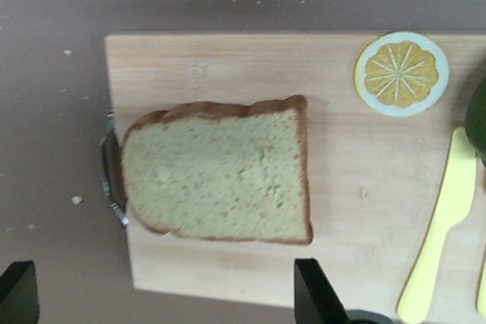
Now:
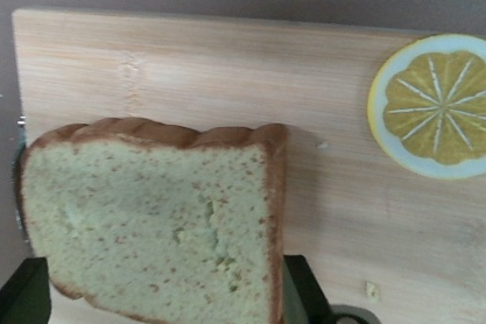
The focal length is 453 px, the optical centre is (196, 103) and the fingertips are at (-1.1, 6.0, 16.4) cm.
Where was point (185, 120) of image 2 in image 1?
[236, 99]
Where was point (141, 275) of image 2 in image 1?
[214, 207]
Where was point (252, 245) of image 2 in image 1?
[291, 173]
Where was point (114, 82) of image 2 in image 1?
[185, 79]
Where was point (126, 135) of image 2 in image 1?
[202, 113]
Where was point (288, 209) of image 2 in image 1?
[309, 148]
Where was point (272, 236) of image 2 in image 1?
[303, 165]
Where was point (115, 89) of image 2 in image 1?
[186, 83]
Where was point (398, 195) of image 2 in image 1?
[376, 130]
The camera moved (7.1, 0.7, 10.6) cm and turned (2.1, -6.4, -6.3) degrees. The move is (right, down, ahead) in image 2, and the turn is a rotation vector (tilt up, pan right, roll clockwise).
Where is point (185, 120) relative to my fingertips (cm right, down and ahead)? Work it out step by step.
Same point in image 1: (236, 99)
Lens distortion: small
With the camera's turn undone = (236, 99) rotated by (-2.1, 6.4, 6.3) degrees = (287, 123)
Shift in x = 287 - 185 = 102 px
Pixels from centre = 287 - 196 = 91 px
Depth = (focal length * move right - pixels from centre * move ahead) / shift = (453 * 7.1 - 91 * 10.6) / 102 = (3216.3 - 964.6) / 102 = 2251.7 / 102 = 22.1 cm
Right of the camera = (x - centre x) * depth / focal length = (185 - 196) * 22.1 / 453 = -0.5 cm
Down from the camera = (y - centre y) * depth / focal length = (120 - 103) * 22.1 / 453 = 0.8 cm
Offset = (right, down, depth) - fingertips = (-0.5, 0.8, 22.1) - (-1.1, 6.0, 16.4) = (0.6, -5.2, 5.7) cm
Is that point where the fingertips would close? no
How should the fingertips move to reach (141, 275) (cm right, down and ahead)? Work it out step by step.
Same point in image 1: (214, 207)
Lens distortion: small
With the camera's turn undone = (214, 207) rotated by (-2.1, 6.4, 6.3) degrees = (253, 230)
Shift in x = 253 - 141 = 112 px
Pixels from centre = 253 - 196 = 57 px
Depth = (focal length * move right - pixels from centre * move ahead) / shift = (453 * 7.1 - 57 * 10.6) / 112 = (3216.3 - 604.2) / 112 = 2612.1 / 112 = 23.3 cm
Right of the camera = (x - centre x) * depth / focal length = (141 - 196) * 23.3 / 453 = -2.8 cm
Down from the camera = (y - centre y) * depth / focal length = (275 - 103) * 23.3 / 453 = 8.8 cm
Offset = (right, down, depth) - fingertips = (-2.8, 8.8, 23.3) - (-1.1, 6.0, 16.4) = (-1.7, 2.8, 6.9) cm
Is that point where the fingertips would close? no
